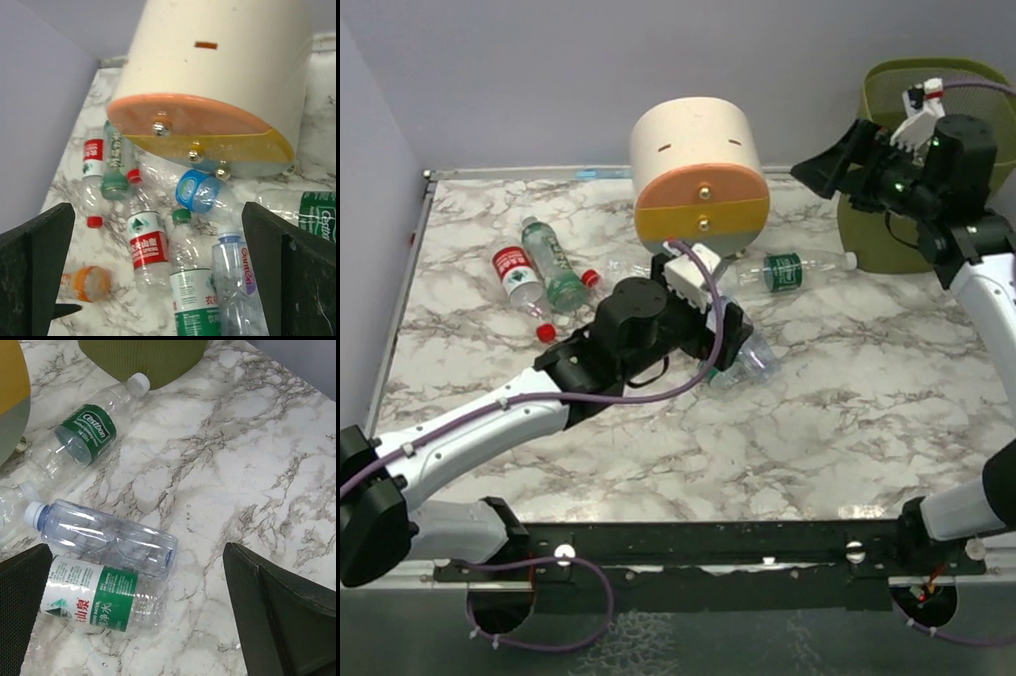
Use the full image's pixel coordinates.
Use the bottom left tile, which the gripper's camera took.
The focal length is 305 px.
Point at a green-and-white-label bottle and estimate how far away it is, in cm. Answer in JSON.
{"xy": [96, 601], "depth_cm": 29.8}
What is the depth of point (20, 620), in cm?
11.4
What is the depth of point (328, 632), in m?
0.065
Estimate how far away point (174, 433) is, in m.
0.484
